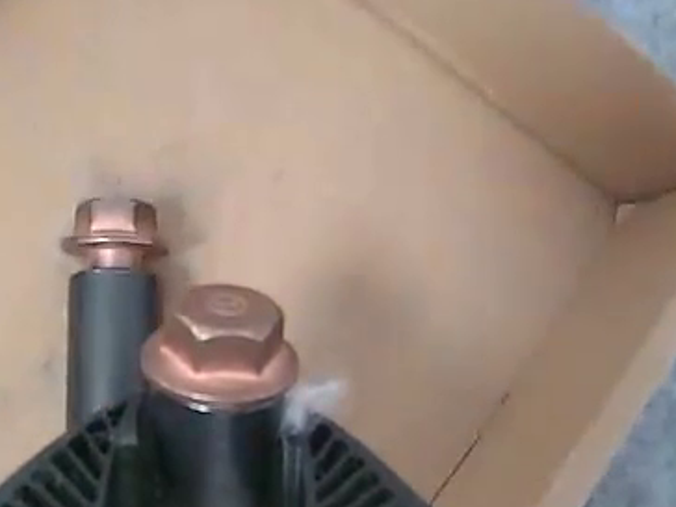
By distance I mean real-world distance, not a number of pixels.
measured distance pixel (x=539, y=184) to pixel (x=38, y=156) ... 4.5 inches.
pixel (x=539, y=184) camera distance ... 7.9 inches.
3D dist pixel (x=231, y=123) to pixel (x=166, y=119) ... 0.6 inches.
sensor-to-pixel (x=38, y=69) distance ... 7.2 inches.
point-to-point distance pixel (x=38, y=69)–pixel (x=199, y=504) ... 4.5 inches.
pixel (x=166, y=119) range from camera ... 7.3 inches.
